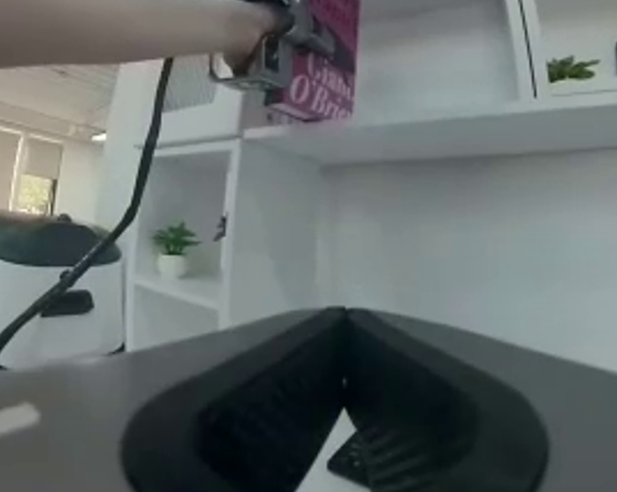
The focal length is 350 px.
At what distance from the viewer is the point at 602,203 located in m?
0.446

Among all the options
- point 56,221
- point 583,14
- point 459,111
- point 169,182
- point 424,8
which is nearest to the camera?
point 459,111

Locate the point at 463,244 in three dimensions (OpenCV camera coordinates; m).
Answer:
(0.270, 0.007, 0.582)

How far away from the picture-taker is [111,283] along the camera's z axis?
3.724 ft

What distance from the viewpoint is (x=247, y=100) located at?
0.500m

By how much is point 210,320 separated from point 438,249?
0.542m

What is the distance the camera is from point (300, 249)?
65.9cm

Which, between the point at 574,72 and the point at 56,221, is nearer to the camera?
the point at 574,72

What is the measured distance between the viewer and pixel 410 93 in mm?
596

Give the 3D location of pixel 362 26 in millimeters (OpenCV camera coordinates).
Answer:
(112, -468, 637)

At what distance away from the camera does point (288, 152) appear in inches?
23.70

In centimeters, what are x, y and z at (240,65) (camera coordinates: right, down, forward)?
(-7.4, -18.1, 32.2)

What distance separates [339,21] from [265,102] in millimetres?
198

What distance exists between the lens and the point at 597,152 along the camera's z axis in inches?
17.32

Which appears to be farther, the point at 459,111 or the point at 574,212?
the point at 574,212

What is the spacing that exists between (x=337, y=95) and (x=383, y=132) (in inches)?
3.57

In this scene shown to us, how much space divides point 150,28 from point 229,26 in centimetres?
7.5

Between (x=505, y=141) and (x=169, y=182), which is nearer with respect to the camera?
(x=505, y=141)

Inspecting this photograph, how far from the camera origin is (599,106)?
262 mm

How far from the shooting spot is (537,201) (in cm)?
50.5

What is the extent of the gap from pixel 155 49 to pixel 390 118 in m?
0.269

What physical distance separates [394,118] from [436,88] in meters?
0.266

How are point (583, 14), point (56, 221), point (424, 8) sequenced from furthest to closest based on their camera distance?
point (56, 221), point (424, 8), point (583, 14)
